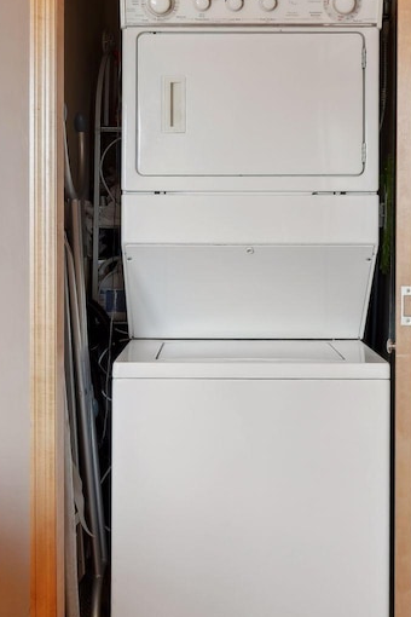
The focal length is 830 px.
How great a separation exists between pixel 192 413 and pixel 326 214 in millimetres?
673

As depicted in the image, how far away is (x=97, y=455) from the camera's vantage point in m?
2.69

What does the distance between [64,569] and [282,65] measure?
58.5 inches

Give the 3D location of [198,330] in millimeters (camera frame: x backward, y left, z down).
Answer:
(-2632, 21, 68)

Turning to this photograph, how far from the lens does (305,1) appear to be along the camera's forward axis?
7.47ft

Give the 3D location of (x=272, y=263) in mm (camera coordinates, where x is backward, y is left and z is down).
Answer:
(-2448, -197, -135)

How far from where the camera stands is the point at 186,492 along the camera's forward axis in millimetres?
2211

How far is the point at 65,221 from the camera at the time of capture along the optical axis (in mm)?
2463

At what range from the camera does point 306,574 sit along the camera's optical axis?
2.22 m

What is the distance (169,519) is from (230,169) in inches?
37.8

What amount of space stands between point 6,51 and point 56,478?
1050mm

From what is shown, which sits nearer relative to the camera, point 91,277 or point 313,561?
point 313,561

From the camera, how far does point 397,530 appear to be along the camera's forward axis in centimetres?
175

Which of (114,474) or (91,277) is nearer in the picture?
(114,474)

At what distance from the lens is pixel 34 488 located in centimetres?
209

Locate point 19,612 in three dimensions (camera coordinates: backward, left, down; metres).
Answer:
(-2.12, 0.46, 0.74)

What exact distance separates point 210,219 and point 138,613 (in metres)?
1.06

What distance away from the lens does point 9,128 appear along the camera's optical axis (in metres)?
2.01

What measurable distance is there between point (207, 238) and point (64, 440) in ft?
2.22

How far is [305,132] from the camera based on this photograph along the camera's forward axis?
2329mm

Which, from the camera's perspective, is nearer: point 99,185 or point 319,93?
point 319,93
